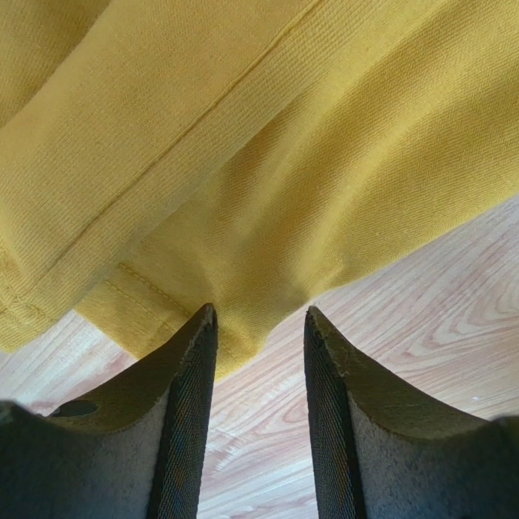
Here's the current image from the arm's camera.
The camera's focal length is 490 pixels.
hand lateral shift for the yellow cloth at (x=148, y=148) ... 0.02 metres to the left
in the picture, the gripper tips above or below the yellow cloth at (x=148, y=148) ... below
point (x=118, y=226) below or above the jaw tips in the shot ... above
